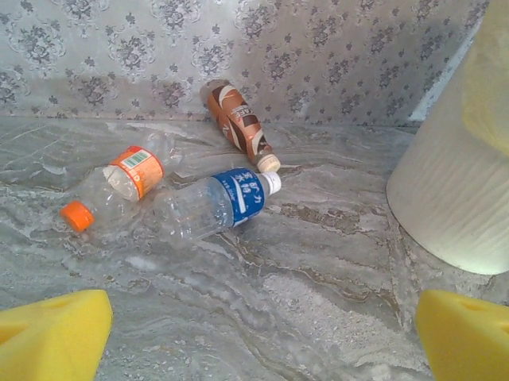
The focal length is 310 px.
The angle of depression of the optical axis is 45°.
